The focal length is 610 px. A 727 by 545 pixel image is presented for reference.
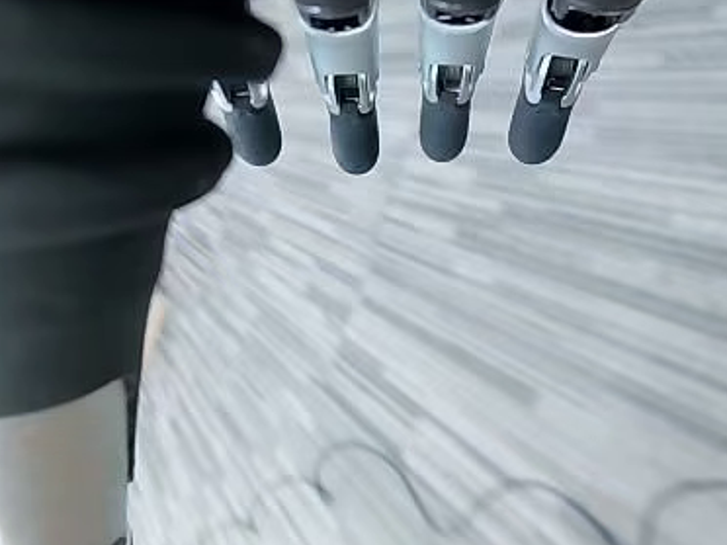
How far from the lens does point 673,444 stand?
724 mm

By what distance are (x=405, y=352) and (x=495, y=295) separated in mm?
206

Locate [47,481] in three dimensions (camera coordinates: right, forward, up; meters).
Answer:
(-0.062, 0.115, -0.041)

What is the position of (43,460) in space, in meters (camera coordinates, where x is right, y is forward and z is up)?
(-0.060, 0.110, -0.035)

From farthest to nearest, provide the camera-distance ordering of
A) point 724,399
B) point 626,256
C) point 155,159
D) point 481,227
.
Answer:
point 481,227
point 626,256
point 724,399
point 155,159

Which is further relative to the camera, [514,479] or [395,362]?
[395,362]

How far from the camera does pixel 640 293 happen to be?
808 millimetres

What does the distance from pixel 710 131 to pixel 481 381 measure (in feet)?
1.48

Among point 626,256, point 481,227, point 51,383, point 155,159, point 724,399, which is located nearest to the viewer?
point 155,159

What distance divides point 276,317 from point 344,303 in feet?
0.86

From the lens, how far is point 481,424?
3.036 feet

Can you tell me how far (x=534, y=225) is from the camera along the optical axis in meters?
0.96

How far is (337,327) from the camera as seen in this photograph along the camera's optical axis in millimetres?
1271

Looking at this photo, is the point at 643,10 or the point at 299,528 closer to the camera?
the point at 643,10

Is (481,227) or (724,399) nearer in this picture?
(724,399)

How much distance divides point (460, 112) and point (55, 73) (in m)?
0.12

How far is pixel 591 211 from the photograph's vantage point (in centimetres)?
89.4

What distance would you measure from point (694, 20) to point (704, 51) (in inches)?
2.14

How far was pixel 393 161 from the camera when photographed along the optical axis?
1.29 metres

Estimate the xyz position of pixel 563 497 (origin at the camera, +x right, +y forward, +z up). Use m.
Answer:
(0.257, 0.799, -0.290)

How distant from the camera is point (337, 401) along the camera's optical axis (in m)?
1.20

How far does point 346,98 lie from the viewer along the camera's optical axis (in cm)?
13.3

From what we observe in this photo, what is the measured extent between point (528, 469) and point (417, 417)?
22.9cm
